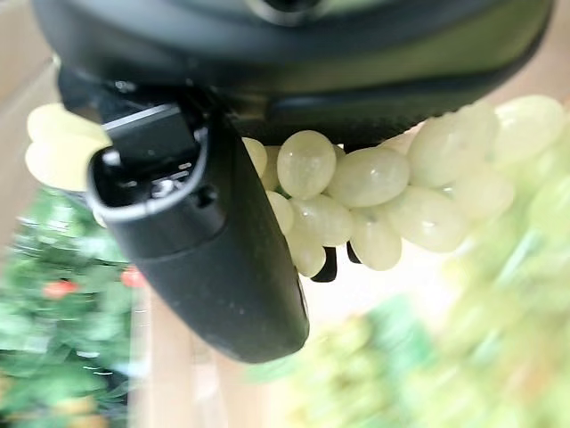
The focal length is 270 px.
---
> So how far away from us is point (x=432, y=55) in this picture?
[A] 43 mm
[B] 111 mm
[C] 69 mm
[A]
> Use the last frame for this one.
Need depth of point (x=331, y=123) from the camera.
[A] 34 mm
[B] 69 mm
[B]
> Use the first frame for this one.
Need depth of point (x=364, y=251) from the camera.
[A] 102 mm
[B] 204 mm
[A]
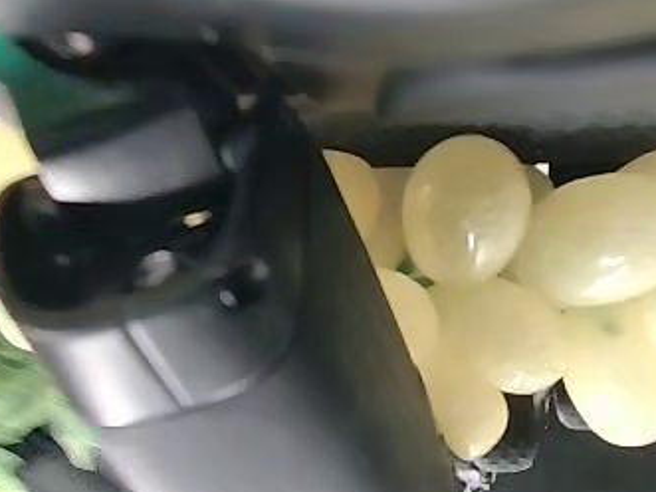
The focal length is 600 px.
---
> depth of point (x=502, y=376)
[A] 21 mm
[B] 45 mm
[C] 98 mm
[C]
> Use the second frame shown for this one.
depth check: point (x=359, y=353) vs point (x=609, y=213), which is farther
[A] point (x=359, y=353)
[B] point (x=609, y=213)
[B]
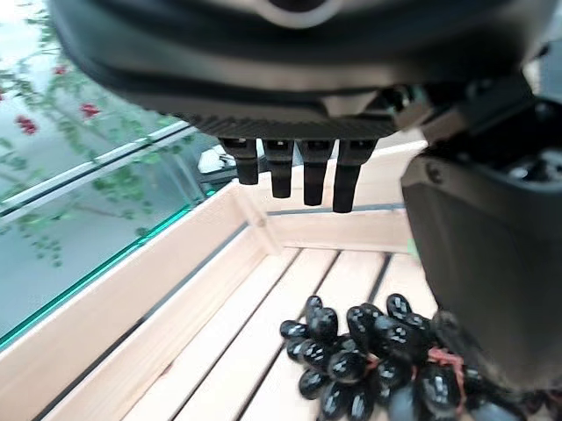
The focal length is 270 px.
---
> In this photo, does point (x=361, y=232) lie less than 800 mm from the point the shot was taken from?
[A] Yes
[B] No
[A]
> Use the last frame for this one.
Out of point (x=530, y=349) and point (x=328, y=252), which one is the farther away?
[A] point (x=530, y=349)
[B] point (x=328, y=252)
[B]
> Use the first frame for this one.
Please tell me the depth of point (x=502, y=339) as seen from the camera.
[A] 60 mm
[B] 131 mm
[B]
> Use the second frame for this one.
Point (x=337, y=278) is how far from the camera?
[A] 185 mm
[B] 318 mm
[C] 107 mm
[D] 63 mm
[D]
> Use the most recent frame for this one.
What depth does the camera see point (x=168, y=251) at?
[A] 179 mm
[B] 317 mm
[B]
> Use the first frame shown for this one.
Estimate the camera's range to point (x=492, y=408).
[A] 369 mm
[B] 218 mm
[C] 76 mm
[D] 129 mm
[D]
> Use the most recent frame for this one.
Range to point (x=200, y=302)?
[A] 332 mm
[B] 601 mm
[A]
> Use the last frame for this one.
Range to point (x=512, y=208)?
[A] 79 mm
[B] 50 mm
[B]
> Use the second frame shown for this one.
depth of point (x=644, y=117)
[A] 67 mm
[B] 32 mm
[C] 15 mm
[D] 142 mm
[A]
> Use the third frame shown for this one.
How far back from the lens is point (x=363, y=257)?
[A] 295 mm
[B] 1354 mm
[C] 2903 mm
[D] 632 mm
[A]
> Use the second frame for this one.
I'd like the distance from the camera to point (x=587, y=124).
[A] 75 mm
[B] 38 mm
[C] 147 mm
[A]
